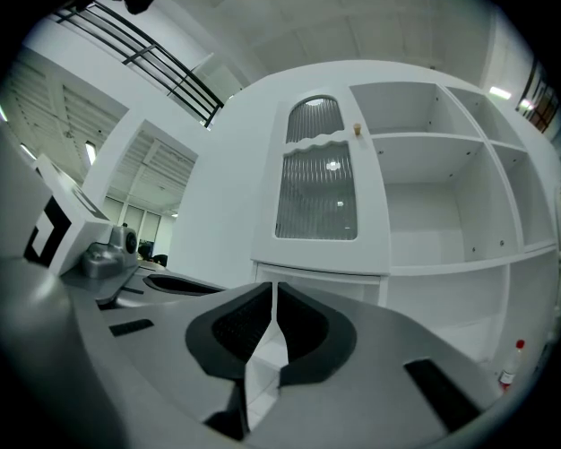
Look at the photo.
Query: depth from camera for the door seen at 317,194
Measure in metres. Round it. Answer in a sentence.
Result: From the lens, the door seen at 317,194 is about 0.30 m away.
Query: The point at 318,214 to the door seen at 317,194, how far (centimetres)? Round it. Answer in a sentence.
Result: The straight-line distance between the point at 318,214 and the door seen at 317,194 is 5 cm.
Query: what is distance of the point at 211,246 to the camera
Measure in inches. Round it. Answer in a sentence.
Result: The range from the camera to the point at 211,246 is 32 in.
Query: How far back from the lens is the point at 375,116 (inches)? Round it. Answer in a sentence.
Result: The point at 375,116 appears at a camera distance of 17 in.
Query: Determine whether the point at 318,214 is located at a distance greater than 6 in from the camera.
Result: Yes.
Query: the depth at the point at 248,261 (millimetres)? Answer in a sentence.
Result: The point at 248,261 is at a depth of 637 mm.
